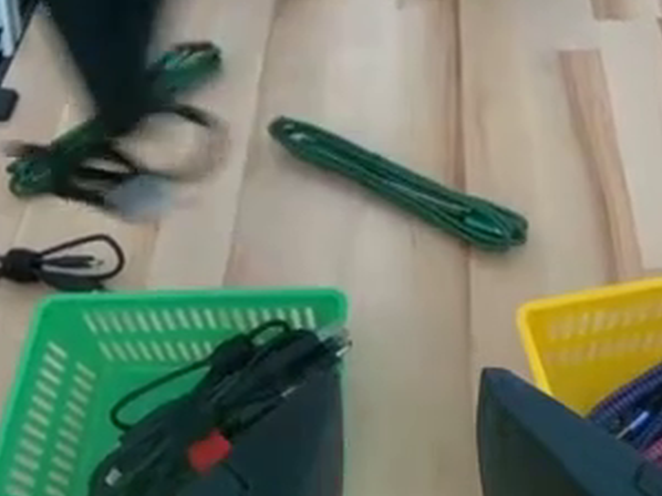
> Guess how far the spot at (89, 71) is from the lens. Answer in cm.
The camera sees the spot at (89, 71) at a depth of 18.4 centimetres.
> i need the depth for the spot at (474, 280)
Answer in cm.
The spot at (474, 280) appears at a camera distance of 39.0 centimetres.
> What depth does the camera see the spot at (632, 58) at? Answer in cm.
The spot at (632, 58) is at a depth of 47.2 centimetres.
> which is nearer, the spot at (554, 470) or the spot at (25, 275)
Of the spot at (554, 470) and the spot at (25, 275), the camera is closer to the spot at (554, 470).
